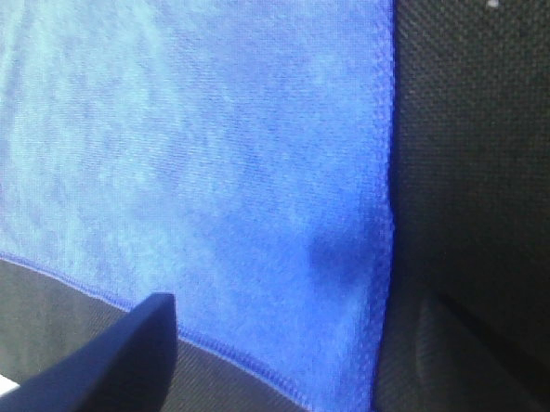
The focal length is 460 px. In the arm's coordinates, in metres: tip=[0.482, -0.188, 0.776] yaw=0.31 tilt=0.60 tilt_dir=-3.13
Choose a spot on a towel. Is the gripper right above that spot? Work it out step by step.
Towel: at (195, 148)
Going straight down, the gripper lands at: (351, 289)
Gap right in the image ≈ -0.069 m
Gap up in the image ≈ 0.041 m
Image right, in the arm's axes = (cos(yaw), sin(yaw)) = (cos(0.31), sin(0.31)) = (0.952, 0.305)
Image up, in the arm's axes = (-sin(yaw), cos(yaw)) = (-0.305, 0.952)
Move = gap right × image right + gap up × image up = -0.069 × (0.952, 0.305) + 0.041 × (-0.305, 0.952) = (-0.078, 0.018) m
Goal = tip + move = (0.482, -0.188) + (-0.078, 0.018) = (0.404, -0.170) m
Distance to move = √((-0.078)² + 0.018²) = 0.080 m
Lined up (within 0.02 m)? 0.080 ≥ 0.02, so no
